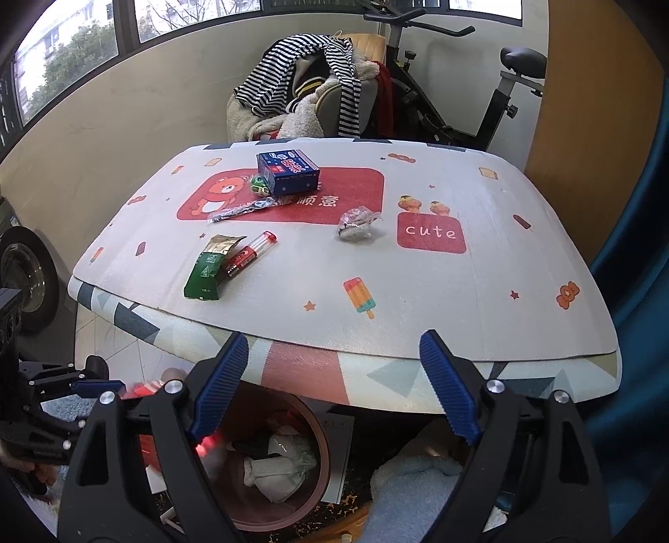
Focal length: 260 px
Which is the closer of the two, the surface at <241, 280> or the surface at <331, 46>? The surface at <241, 280>.
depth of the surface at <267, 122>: 84.0 centimeters.
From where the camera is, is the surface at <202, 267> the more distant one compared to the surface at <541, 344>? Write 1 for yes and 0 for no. 1
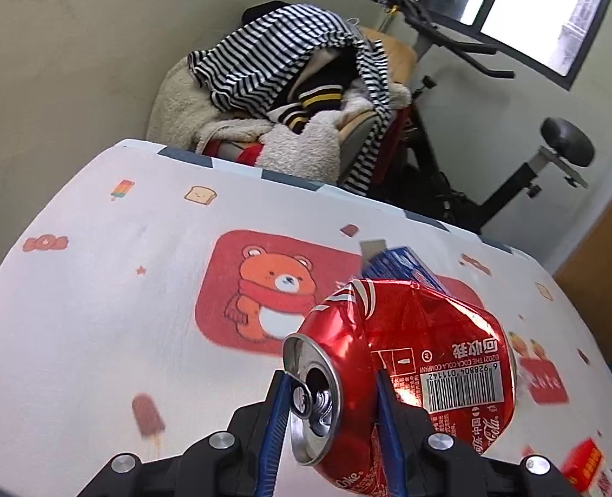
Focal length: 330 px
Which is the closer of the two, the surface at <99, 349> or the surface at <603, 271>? The surface at <99, 349>.
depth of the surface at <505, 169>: 113.2 centimeters.
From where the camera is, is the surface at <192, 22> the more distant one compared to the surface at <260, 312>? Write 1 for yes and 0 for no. 1
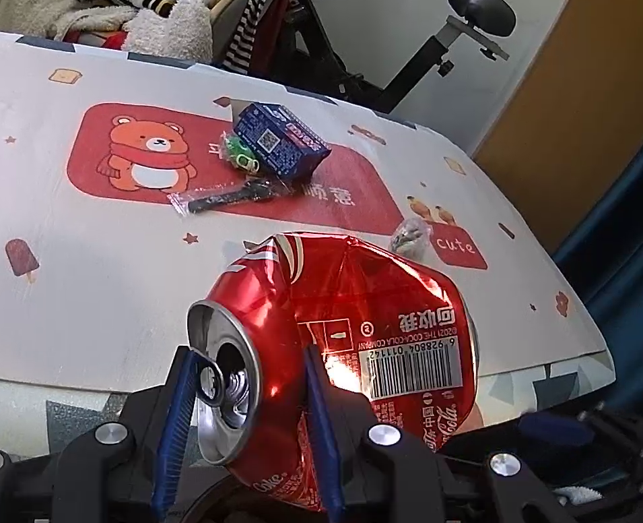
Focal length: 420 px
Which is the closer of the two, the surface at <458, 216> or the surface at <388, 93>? The surface at <458, 216>.
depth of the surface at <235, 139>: 41.3 centimeters.
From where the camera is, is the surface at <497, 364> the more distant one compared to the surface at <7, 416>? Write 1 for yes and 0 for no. 1
